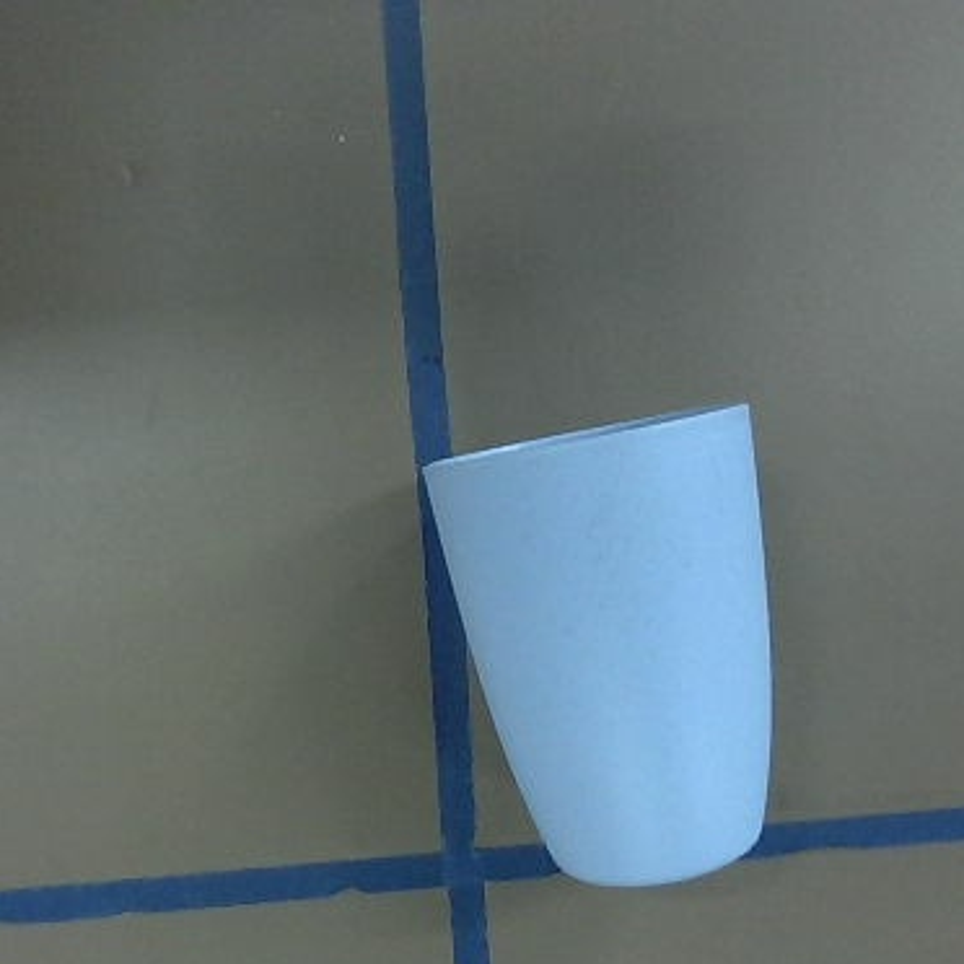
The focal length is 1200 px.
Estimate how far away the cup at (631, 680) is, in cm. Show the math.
Real span ≈ 10.6 cm
Edge pixels: (584, 430), (669, 881)
Apparent span = √((669 - 584)² + (881 - 430)²) = 459 px
Distance = focal length · real span / apparent span = 1200 · 10.6 / 459 = 27.7 cm
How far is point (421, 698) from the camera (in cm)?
32.6
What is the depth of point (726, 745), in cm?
27.3
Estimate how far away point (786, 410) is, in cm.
33.2
